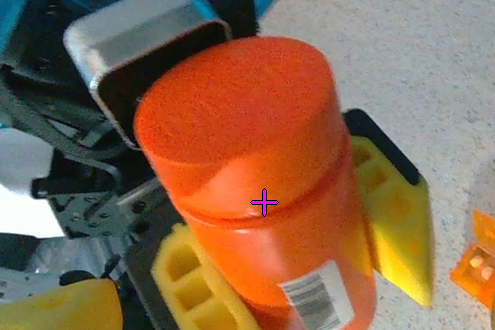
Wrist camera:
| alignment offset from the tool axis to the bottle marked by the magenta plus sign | left: 9 millimeters, up: 15 millimeters |
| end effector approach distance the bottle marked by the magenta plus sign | 14 millimeters |
